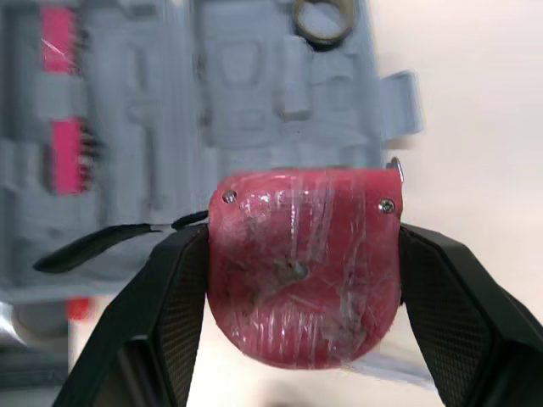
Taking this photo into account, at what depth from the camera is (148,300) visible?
6.3 centimetres

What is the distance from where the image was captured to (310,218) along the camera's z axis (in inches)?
3.63

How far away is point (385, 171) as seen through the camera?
0.094m

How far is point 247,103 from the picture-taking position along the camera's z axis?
217 millimetres

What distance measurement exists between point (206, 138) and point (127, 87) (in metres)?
0.064

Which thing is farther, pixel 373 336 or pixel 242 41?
pixel 242 41

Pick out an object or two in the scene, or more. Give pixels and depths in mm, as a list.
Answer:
- red tape measure [303,263]: 92 mm

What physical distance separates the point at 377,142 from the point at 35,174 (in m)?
0.220

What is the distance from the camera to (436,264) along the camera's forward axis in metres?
0.075

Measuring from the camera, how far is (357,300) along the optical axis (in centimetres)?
9.0

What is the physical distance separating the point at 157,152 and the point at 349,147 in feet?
0.406

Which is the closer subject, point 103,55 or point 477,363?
point 477,363

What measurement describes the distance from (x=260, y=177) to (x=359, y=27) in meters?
0.174

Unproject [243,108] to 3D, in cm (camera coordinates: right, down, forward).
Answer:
(-1.7, -6.3, 21.7)

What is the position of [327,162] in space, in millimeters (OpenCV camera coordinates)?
(37, -27, 211)

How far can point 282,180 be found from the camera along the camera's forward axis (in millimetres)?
94

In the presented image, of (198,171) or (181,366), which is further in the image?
(198,171)

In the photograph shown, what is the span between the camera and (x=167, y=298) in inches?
2.52
